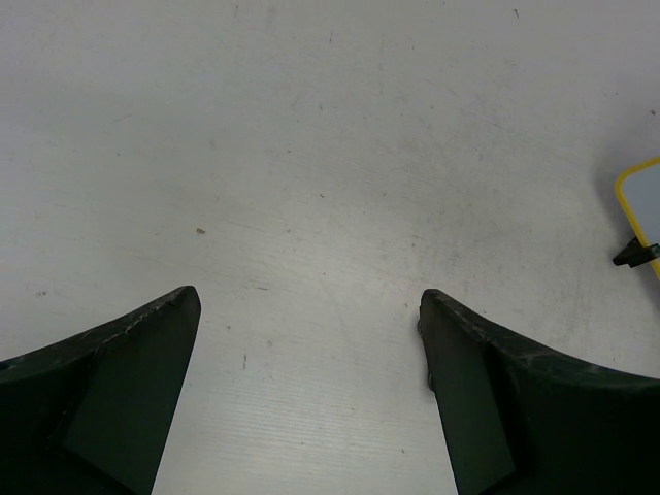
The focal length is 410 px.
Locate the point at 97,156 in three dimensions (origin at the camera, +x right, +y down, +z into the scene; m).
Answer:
(-0.173, -0.073, 0.308)

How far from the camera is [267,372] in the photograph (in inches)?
12.69

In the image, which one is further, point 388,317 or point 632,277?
point 632,277

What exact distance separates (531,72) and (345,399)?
38.8 centimetres

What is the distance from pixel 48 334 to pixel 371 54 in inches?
14.10

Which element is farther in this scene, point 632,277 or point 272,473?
point 632,277

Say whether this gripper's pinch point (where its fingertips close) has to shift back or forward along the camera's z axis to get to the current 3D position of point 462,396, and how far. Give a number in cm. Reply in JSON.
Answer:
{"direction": "back", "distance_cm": 4.5}

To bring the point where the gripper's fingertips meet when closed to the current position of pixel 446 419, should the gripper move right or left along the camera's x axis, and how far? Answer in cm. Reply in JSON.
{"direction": "right", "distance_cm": 4.2}

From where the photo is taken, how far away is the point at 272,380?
0.323m

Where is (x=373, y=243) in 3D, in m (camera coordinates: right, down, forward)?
(0.046, -0.007, 0.359)

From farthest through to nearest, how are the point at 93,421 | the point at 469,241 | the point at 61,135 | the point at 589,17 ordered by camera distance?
1. the point at 589,17
2. the point at 469,241
3. the point at 61,135
4. the point at 93,421

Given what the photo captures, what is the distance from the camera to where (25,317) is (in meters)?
0.283

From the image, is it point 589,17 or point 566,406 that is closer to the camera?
point 566,406

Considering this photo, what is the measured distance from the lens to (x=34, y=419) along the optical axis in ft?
0.221

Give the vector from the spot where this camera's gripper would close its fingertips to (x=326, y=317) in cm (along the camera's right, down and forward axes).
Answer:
(0.9, 3.8, 19.1)

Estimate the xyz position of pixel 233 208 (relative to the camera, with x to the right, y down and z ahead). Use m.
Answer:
(-0.072, -0.035, 0.331)

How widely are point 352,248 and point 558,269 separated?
222 mm

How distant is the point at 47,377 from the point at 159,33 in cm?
34.1

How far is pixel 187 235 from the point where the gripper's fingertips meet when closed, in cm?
19.9

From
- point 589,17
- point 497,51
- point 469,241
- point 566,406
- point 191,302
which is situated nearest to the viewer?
point 566,406

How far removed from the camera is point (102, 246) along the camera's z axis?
0.302m

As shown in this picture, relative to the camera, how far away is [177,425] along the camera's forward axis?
0.301 meters

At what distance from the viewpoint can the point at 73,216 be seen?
0.299 m

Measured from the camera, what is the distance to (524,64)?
42.9 cm

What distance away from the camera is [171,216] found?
31.8cm

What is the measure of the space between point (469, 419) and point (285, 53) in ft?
1.135

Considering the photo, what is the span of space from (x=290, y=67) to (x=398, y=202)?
0.507 feet
